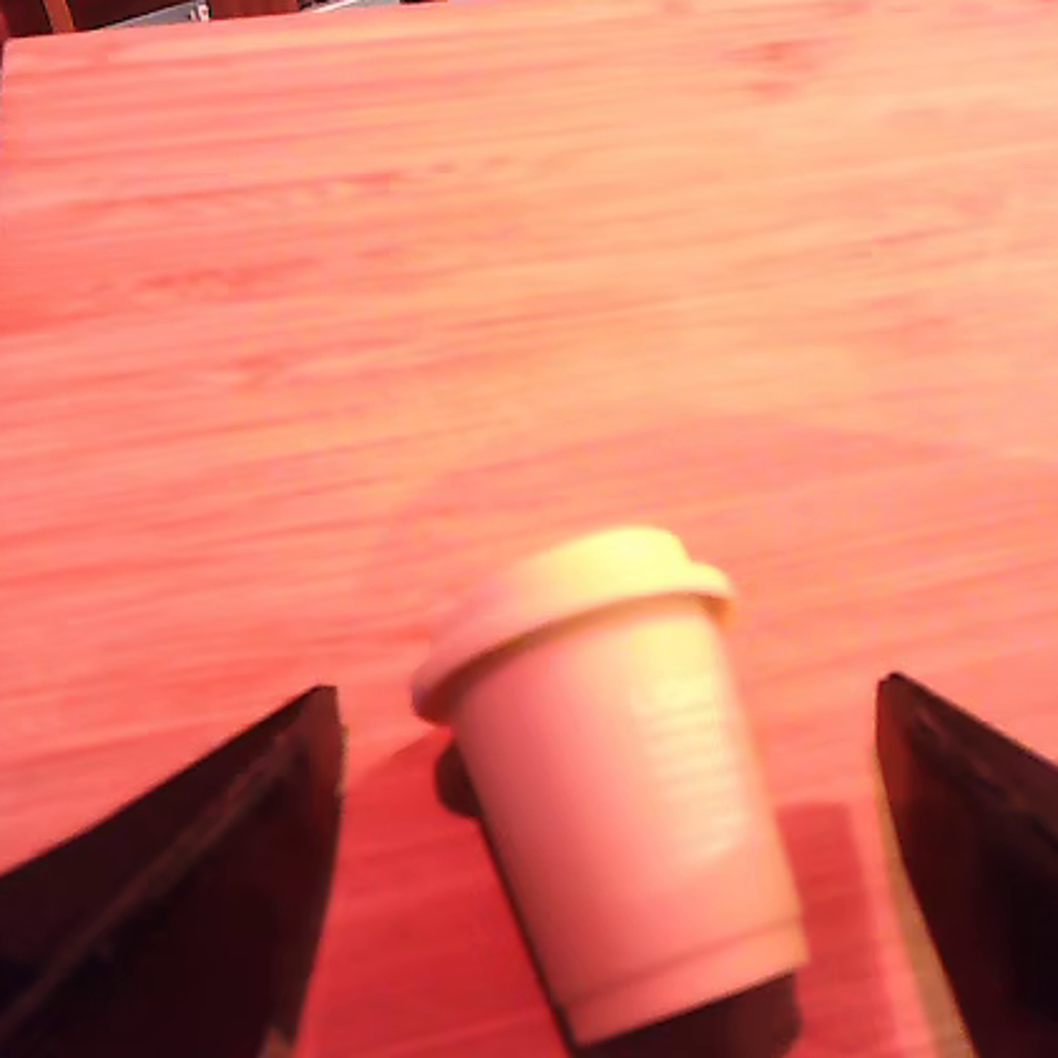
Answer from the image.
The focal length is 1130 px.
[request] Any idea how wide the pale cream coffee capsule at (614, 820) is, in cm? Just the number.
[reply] 2.8
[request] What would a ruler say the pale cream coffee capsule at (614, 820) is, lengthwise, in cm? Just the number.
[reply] 4.3
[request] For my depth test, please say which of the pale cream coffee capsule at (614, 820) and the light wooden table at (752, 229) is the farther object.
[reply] light wooden table
